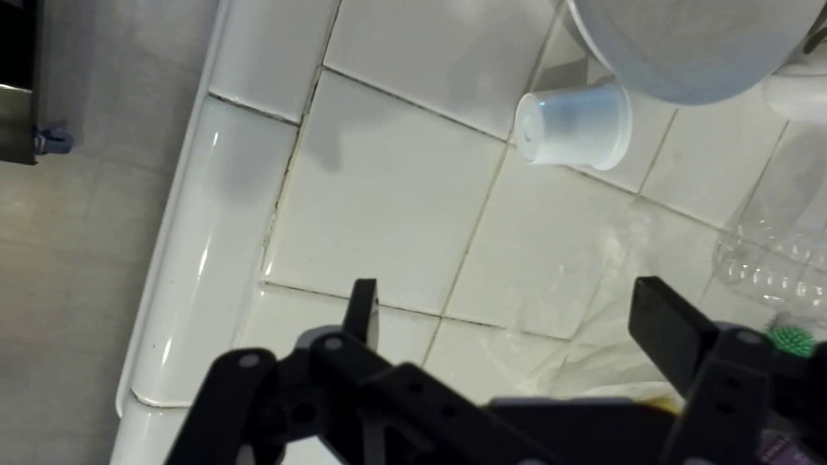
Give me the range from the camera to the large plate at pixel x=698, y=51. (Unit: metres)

Approximately 0.266 m.

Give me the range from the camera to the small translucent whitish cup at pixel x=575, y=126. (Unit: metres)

Approximately 0.237 m.

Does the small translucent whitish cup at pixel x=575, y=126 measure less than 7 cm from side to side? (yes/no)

Yes.

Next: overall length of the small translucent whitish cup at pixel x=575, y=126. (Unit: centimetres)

I'd put the small translucent whitish cup at pixel x=575, y=126 at 5.9 cm.

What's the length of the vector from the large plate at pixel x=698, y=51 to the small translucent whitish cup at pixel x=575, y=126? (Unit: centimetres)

Looks like 9.7 cm.

